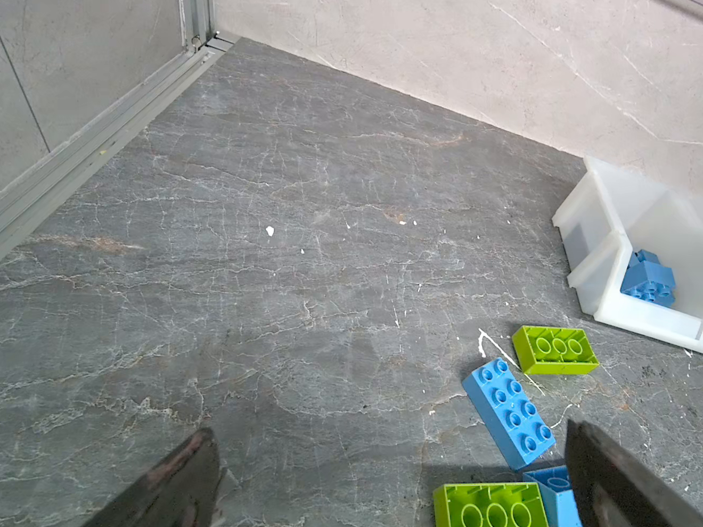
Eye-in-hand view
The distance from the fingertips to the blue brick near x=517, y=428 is 18.2 centimeters.
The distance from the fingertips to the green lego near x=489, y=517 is 16.6 centimeters.
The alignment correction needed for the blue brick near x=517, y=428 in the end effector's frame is 8.4 centimeters to the right and 12.5 centimeters down.
